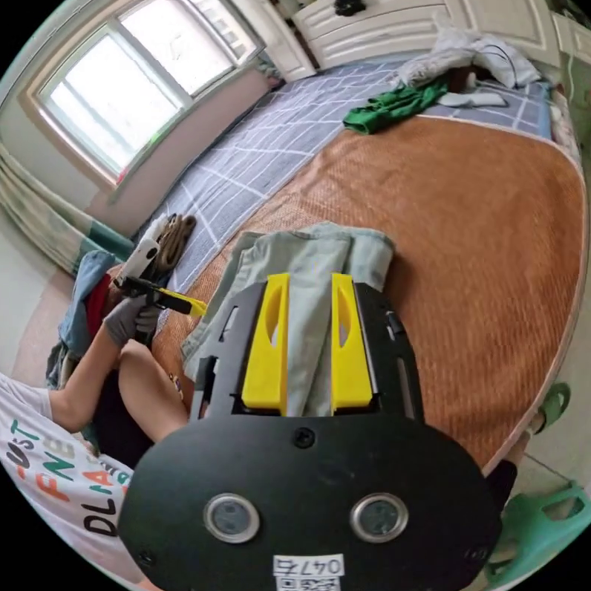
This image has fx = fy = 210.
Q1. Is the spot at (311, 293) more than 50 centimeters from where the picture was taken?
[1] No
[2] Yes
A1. [1]

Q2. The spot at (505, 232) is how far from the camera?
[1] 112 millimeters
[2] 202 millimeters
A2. [2]

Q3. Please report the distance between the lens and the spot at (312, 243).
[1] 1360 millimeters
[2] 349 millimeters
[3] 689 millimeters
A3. [2]

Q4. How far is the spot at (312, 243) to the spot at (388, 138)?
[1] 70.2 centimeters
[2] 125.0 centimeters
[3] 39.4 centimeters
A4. [3]

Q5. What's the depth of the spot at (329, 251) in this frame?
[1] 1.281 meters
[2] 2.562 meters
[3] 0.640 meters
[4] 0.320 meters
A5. [4]

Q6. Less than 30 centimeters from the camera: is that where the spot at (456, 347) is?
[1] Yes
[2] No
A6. [1]

